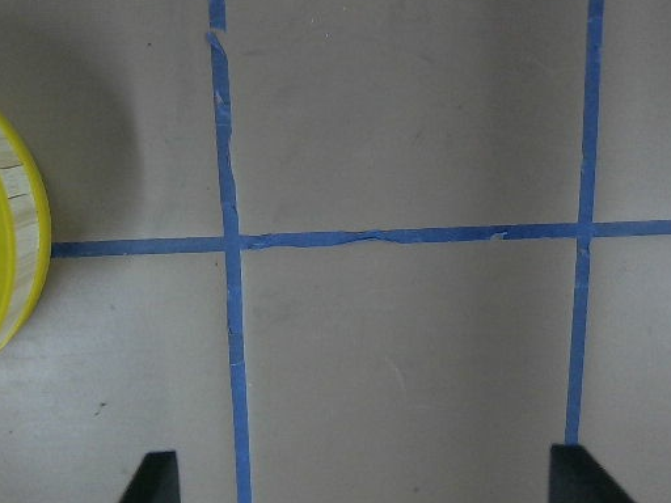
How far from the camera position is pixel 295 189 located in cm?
39.5

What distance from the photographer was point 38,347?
40.4 cm

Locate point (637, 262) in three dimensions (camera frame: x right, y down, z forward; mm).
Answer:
(206, 8, 424)

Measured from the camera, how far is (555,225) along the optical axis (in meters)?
0.414

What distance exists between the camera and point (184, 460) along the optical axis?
42.9cm

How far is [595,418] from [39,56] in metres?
0.447

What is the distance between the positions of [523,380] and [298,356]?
160 mm

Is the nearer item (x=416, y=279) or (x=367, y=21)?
(x=367, y=21)

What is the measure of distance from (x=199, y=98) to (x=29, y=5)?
115 millimetres

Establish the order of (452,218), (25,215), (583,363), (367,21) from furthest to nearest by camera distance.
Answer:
(583,363), (452,218), (367,21), (25,215)

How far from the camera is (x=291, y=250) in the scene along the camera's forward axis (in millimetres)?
404

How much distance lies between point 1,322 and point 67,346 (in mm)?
68

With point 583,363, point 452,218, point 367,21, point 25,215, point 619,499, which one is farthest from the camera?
point 583,363

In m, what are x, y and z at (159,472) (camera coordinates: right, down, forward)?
(-0.038, 0.048, 0.132)

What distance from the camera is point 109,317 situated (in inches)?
15.88

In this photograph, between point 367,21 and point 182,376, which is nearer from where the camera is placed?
point 367,21

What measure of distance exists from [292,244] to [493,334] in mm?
153

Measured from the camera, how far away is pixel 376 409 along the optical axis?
43.2 centimetres

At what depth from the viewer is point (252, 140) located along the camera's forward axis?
1.269ft

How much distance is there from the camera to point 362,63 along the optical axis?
382mm

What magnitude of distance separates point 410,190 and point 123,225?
0.619 ft

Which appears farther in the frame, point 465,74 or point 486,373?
point 486,373

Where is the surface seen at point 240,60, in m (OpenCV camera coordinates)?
(-0.059, -0.119, 0.376)
